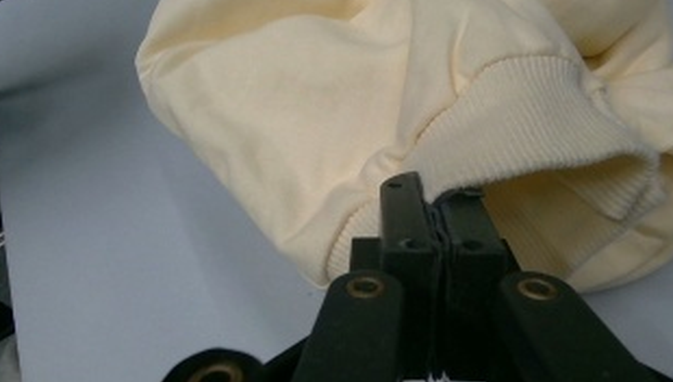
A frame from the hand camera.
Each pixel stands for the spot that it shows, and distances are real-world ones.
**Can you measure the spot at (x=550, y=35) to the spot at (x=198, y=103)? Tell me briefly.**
approx 0.124 m

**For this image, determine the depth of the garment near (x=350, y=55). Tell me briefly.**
About 0.164 m.

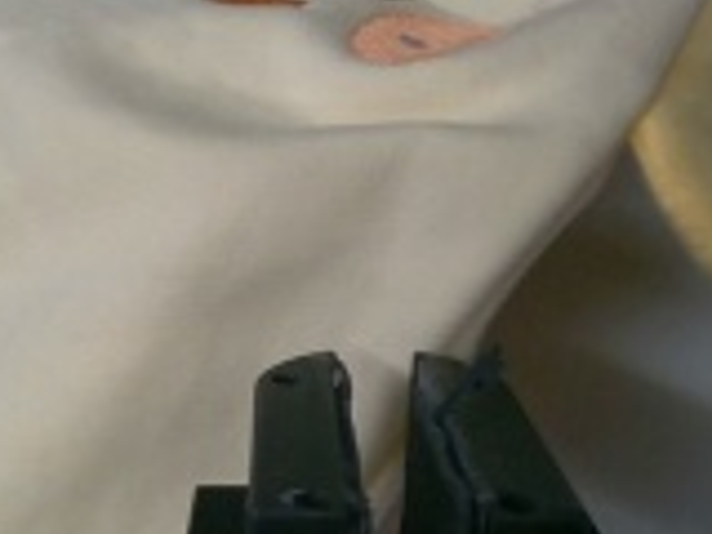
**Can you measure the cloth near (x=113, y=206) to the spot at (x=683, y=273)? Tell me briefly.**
approx 0.099 m

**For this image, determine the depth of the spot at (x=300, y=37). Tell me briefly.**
About 0.116 m.

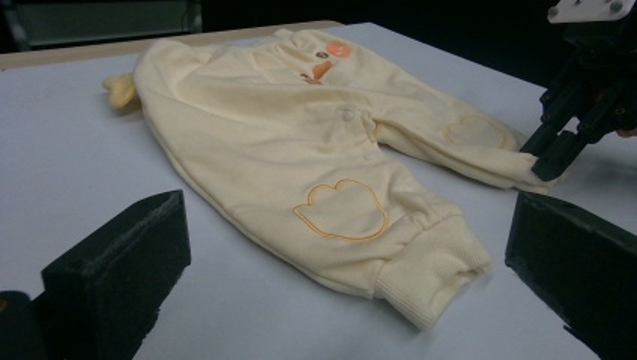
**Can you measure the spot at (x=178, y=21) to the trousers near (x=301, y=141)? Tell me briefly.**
approx 1.749 m

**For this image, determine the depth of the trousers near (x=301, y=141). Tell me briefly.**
About 0.266 m.

